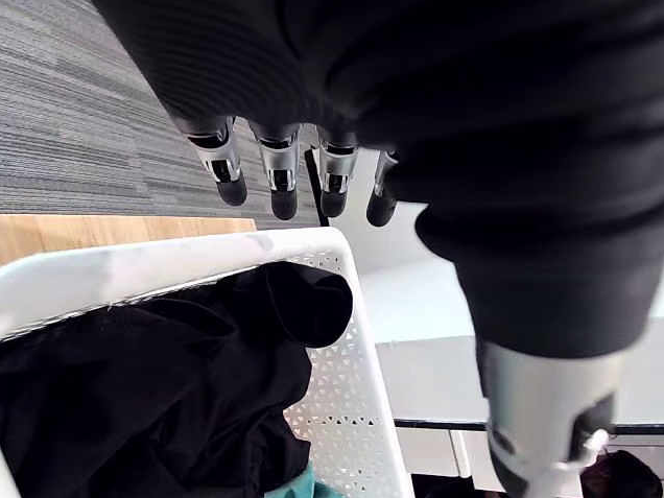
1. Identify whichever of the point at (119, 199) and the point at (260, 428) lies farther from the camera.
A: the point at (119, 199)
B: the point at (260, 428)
A: the point at (119, 199)
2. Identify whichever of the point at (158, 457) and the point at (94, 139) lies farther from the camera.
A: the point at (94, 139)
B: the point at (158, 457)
A: the point at (94, 139)
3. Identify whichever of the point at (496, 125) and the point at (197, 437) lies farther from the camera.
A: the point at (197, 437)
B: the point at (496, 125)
A: the point at (197, 437)
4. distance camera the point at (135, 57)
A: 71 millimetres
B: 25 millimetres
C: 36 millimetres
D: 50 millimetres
A: 71 millimetres
